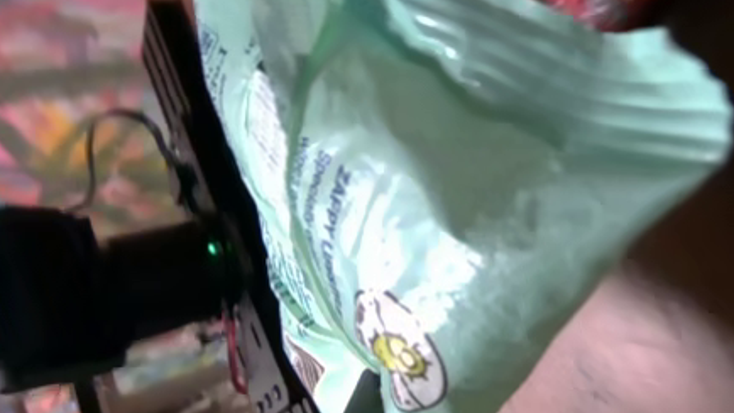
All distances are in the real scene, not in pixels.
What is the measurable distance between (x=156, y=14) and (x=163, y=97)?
0.060 meters

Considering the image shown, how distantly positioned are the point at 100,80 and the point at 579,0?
40.64 inches

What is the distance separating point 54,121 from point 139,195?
1.127 ft

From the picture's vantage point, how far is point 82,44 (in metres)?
0.917

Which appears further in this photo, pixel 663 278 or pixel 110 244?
pixel 110 244

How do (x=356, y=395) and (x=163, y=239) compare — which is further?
(x=163, y=239)

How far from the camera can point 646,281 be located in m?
0.141

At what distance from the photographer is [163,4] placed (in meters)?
0.418

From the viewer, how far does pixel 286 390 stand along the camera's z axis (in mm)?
308

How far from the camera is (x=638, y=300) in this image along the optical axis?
0.472ft

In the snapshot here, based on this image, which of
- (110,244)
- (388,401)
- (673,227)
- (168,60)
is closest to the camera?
(388,401)

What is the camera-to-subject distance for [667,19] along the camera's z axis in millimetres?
124

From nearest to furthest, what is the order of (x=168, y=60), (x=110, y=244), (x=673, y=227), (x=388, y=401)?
(x=388, y=401) → (x=673, y=227) → (x=110, y=244) → (x=168, y=60)

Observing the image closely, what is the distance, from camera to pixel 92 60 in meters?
0.953

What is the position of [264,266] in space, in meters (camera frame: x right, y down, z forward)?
(-0.060, 0.036, 0.333)

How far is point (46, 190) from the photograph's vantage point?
123.3 centimetres

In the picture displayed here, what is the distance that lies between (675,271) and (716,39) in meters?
0.056

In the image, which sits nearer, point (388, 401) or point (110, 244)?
point (388, 401)

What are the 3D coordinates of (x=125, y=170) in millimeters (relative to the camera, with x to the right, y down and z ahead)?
(-532, -81, 1259)

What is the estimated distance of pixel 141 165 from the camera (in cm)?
126.8

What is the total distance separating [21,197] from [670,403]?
1.352 m

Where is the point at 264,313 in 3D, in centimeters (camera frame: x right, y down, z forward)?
(-5.9, 6.3, 32.7)
